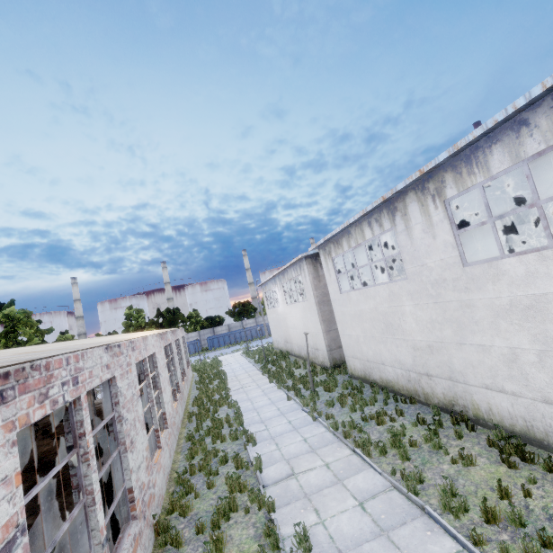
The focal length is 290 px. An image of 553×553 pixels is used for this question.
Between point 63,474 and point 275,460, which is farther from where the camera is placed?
point 63,474

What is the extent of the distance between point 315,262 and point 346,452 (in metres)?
13.1

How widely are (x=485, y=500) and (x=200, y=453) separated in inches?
376

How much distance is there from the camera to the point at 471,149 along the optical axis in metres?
7.59

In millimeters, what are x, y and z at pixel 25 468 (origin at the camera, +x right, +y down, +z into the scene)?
(-12147, 9282, 13975)

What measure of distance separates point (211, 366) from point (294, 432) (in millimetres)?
21631

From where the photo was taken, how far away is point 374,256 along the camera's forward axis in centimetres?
1844

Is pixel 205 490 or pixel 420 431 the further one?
pixel 420 431

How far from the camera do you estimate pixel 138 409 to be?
316 inches

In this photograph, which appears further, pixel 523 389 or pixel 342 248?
pixel 342 248

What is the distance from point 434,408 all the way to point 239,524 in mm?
7715

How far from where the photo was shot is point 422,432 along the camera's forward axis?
9419 mm

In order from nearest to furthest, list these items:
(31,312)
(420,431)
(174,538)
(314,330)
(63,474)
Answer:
(174,538) < (420,431) < (63,474) < (314,330) < (31,312)

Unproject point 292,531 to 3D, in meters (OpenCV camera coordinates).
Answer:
(0.36, 5.76, 6.53)

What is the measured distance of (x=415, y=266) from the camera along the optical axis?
1029 cm

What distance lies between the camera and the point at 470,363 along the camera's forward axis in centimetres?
888

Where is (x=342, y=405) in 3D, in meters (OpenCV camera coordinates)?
(2.91, 5.74, 12.79)

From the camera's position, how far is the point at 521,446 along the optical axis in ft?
24.2

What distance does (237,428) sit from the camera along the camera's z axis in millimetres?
13187

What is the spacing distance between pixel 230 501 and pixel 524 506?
6.62 m

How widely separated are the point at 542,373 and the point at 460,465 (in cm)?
307

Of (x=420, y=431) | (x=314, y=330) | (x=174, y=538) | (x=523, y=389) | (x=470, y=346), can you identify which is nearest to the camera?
(x=174, y=538)

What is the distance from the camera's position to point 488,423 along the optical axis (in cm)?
868
